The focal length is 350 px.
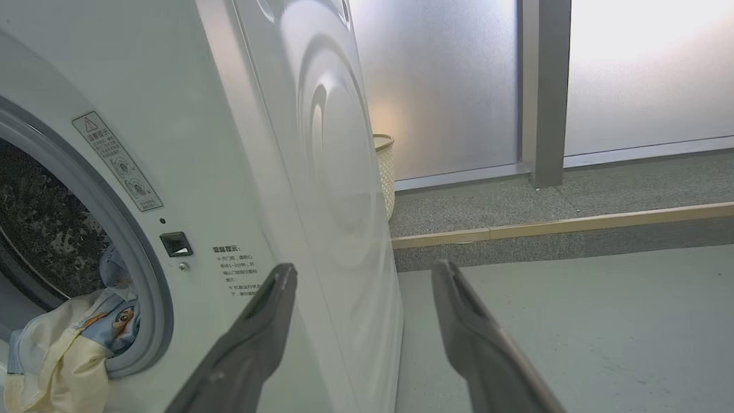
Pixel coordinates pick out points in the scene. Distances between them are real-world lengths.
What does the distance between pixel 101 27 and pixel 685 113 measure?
1.530 m

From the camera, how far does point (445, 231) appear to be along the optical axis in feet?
3.369

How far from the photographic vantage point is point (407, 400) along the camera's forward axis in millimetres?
671

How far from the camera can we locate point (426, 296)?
96.1cm

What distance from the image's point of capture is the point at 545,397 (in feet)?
0.209

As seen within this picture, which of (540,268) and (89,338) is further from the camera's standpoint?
(540,268)

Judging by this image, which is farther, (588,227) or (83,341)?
(588,227)

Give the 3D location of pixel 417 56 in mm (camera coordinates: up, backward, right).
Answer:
(490, -1147, 163)

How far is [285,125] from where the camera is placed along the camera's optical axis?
11.70 inches

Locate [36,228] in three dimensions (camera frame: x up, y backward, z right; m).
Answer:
(-0.033, -0.488, -0.491)

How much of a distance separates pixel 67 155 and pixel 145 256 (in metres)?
0.104

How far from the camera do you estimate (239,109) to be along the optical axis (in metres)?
0.234

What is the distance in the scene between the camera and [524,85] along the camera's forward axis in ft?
3.697

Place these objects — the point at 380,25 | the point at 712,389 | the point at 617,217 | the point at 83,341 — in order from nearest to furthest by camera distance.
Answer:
the point at 83,341, the point at 712,389, the point at 617,217, the point at 380,25

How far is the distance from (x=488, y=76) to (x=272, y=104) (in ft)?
3.437

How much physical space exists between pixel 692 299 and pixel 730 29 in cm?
84.9

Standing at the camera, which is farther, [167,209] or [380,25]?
[380,25]

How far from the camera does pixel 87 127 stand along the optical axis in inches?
10.33

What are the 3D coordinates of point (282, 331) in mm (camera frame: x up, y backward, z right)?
(-33, -89, -23)

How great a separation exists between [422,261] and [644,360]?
57.2 cm

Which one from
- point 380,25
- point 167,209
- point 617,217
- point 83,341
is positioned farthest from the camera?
point 380,25

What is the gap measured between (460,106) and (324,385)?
1077mm

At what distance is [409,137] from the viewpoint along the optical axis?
49.95 inches
